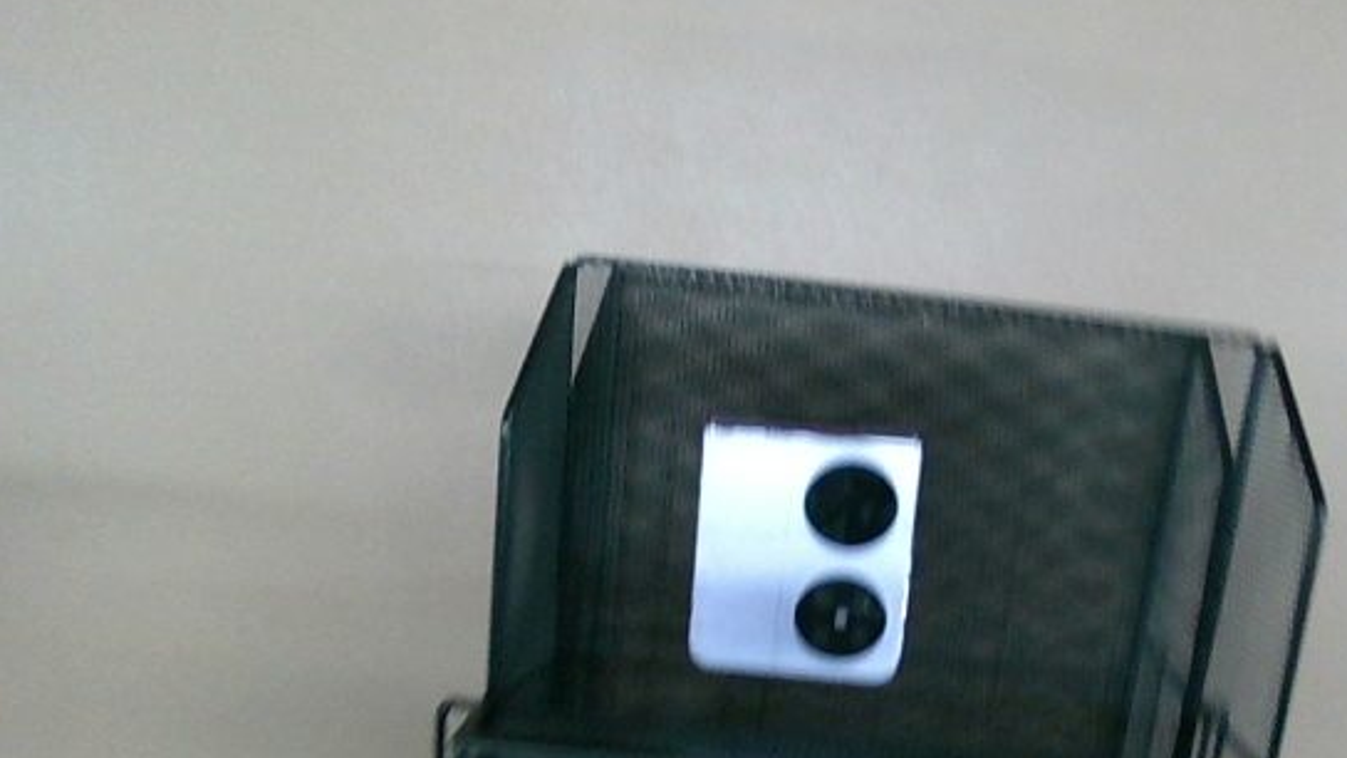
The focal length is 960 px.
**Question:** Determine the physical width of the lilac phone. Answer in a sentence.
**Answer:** A grasp on the lilac phone requires a jaw opening of about 2.9 inches.

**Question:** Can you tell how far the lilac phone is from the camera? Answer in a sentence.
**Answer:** The distance from the camera to the lilac phone is 12.8 inches.

